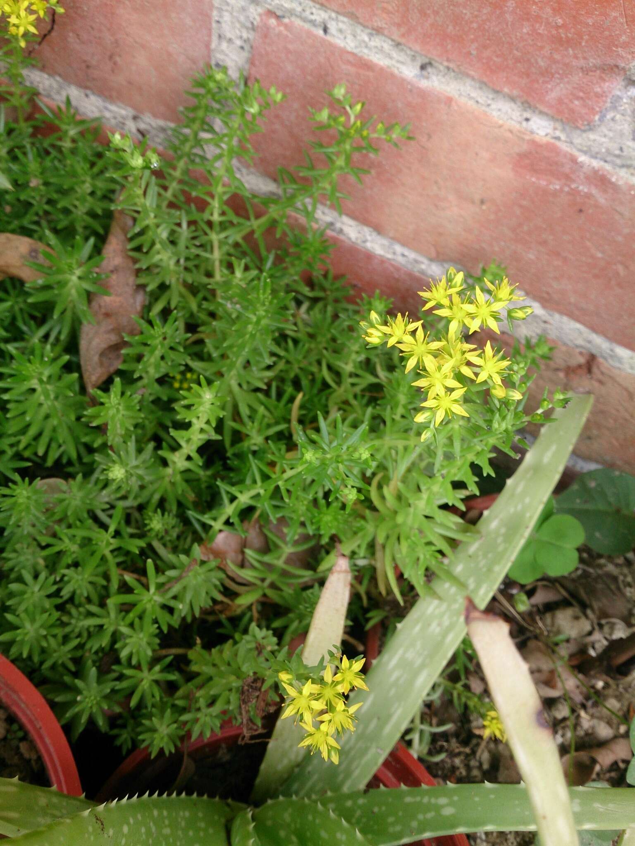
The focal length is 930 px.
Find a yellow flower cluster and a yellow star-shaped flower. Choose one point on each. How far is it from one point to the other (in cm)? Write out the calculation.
Yellow flower cluster: pixel (451, 345), depth ≈ 29.1 cm
Yellow star-shaped flower: pixel (446, 405), depth ≈ 28.8 cm
Offset in the image plane ≈ 1.9 cm
Depth offset = 29.1 - 28.8 = 0.3 cm
Total distance = √(offset in the image plane² + depth offset²) = √(1.9² + 0.3²) = 1.9 cm
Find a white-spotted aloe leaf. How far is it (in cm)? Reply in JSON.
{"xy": [444, 616], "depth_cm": 35.0}
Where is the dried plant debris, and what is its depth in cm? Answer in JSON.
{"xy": [112, 309], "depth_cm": 38.5}
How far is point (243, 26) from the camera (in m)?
0.36
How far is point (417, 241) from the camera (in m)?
0.40
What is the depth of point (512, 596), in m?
0.45
